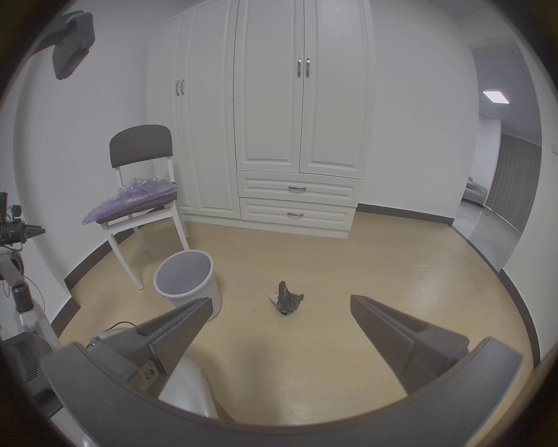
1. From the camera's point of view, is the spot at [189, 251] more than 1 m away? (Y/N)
N.
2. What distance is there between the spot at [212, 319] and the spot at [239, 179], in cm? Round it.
roughly 81 cm
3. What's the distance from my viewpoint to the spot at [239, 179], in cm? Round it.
Roughly 96 cm.
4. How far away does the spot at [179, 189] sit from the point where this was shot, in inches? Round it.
Approximately 42 in.
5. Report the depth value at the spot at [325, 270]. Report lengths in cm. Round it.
Roughly 80 cm.
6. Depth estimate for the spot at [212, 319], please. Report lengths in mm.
Roughly 537 mm.
